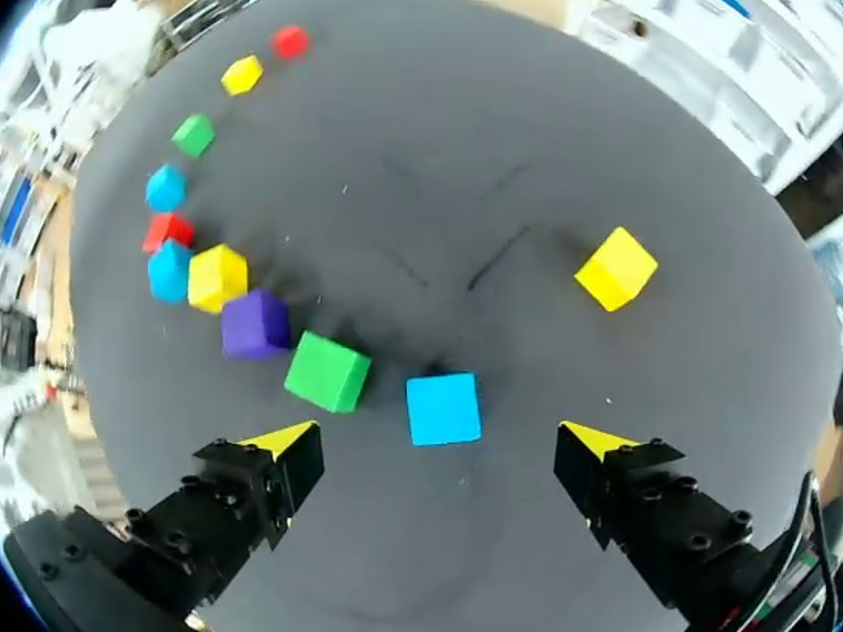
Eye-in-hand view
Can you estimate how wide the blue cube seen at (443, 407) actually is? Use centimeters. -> 3.0 cm
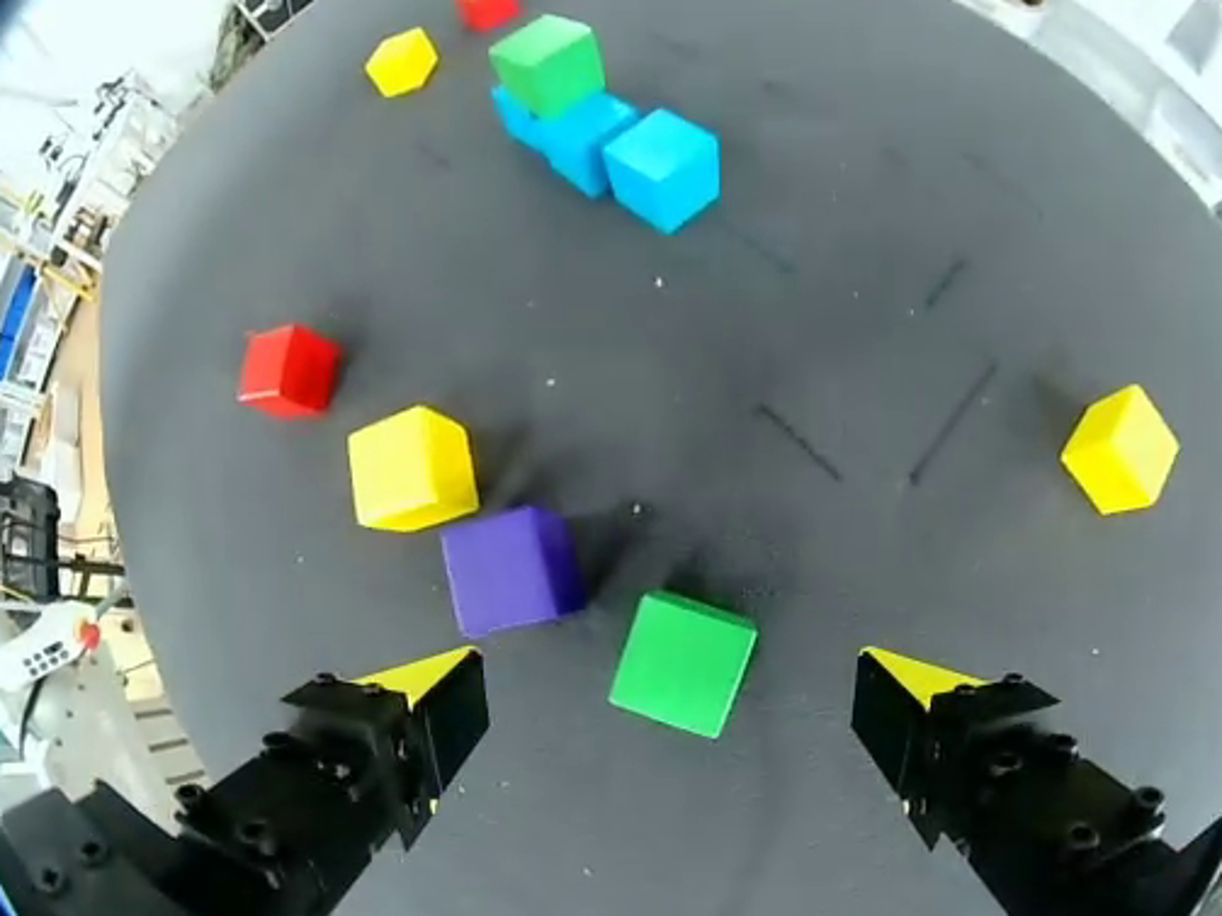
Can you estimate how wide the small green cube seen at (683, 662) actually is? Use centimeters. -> 2.9 cm
